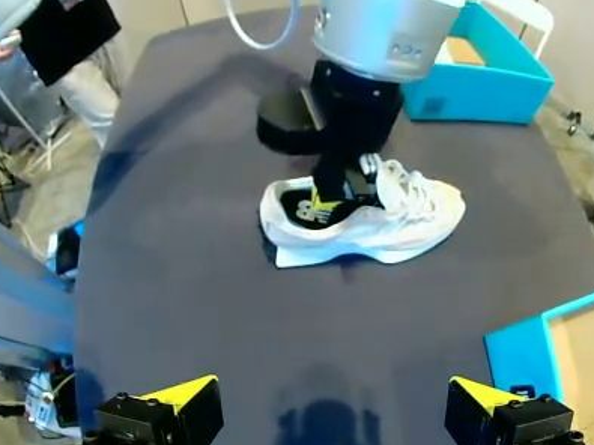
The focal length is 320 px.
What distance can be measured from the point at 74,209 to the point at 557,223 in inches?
82.39

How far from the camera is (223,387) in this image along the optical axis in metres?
0.37

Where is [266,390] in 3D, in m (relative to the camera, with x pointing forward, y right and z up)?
(0.364, -0.043, -0.212)

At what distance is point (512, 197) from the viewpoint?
470mm

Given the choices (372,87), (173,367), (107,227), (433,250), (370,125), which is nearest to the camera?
(372,87)

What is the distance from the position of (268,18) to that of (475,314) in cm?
92.3

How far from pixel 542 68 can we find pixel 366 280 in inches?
22.88

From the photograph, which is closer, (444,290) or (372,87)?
(372,87)

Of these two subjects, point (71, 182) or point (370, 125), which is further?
point (71, 182)

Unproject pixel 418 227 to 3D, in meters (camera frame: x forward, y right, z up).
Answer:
(0.393, 0.158, -0.004)

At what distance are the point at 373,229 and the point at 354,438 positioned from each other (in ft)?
0.88

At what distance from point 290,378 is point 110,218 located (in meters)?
0.42

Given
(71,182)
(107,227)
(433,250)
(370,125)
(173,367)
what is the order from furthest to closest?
(71,182), (107,227), (433,250), (173,367), (370,125)

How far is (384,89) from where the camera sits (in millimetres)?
227

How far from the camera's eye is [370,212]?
1.161ft

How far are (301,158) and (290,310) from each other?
0.833 ft

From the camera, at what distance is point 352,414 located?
13.41 inches

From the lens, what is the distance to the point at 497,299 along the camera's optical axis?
0.39m

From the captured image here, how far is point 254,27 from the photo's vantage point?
2.567 ft

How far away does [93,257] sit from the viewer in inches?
18.84

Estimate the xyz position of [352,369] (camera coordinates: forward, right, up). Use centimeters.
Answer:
(36.8, 6.9, -18.6)

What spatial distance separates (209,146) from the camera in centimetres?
56.3

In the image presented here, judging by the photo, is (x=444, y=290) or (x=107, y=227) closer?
(x=444, y=290)
